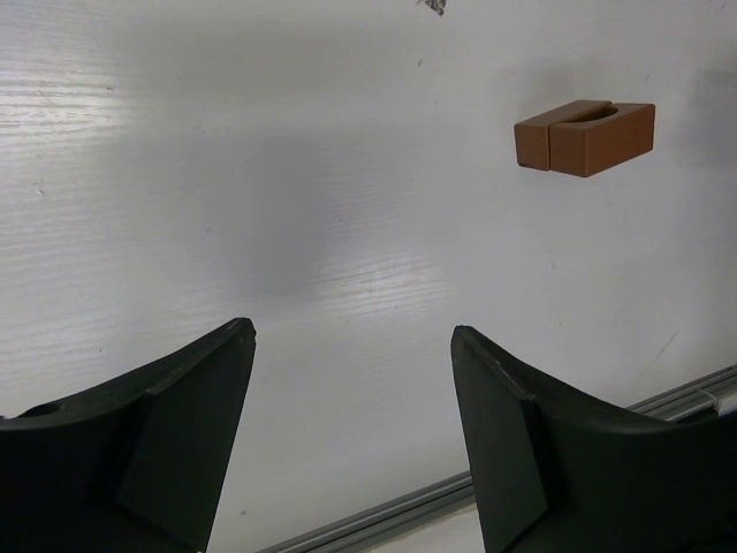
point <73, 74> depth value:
0.20 m
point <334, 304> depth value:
0.30 m
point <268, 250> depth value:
0.27 m
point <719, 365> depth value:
0.57 m
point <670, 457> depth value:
0.05 m
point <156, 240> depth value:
0.24 m
